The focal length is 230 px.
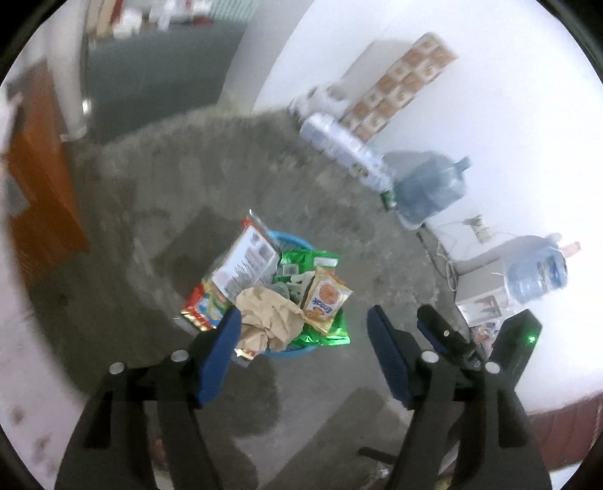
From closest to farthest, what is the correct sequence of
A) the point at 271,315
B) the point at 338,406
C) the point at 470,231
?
the point at 271,315 < the point at 338,406 < the point at 470,231

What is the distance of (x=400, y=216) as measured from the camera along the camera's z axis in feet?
3.689

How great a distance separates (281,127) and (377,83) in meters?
0.511

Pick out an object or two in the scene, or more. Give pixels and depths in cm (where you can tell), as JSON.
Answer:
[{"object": "large white-and-red wrapper", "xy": [245, 268], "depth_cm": 38.0}, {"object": "green wrapper", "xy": [302, 260], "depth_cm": 47.4}, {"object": "yellow snack packet", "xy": [326, 302], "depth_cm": 41.1}, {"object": "blue basin", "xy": [290, 352], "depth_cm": 41.1}, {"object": "orange box", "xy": [42, 181]}]

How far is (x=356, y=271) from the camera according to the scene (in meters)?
0.839

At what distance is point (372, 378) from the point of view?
70.5 cm

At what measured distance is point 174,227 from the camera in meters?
0.580

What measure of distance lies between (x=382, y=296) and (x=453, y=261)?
79.4cm

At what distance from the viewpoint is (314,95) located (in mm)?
1002

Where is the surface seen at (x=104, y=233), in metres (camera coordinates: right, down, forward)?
(-0.538, -0.052, 0.461)

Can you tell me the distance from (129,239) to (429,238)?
4.669 feet

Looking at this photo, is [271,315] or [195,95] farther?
[195,95]

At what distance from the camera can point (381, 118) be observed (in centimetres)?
93.9

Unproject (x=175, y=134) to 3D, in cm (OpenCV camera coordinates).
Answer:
(-46.0, -43.3, 67.9)

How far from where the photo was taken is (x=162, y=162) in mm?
621

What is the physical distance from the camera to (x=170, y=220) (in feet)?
1.903

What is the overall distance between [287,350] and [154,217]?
50.5 cm

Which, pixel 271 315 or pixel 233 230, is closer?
pixel 271 315
